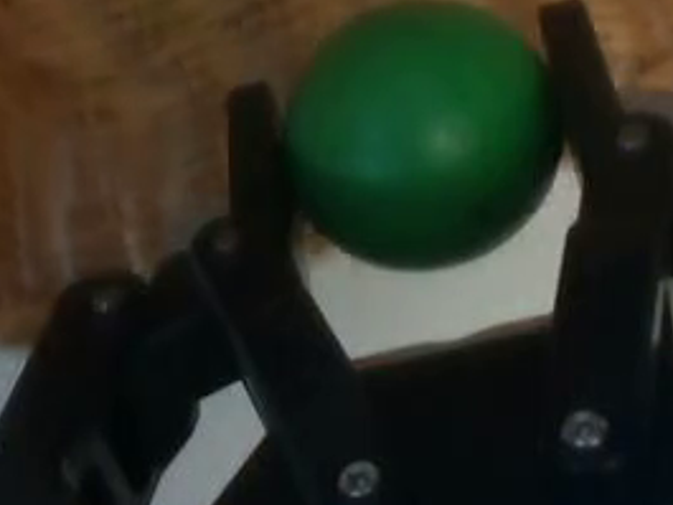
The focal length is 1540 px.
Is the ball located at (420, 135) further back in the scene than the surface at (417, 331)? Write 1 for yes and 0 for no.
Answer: 0
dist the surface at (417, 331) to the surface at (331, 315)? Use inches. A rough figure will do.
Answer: 1 inch.
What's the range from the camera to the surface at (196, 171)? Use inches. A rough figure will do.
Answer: 13 inches.
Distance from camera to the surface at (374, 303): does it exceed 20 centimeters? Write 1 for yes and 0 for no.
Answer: 1
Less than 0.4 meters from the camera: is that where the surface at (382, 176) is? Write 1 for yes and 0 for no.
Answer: 1
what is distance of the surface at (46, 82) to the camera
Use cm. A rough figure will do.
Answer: 35 centimeters.
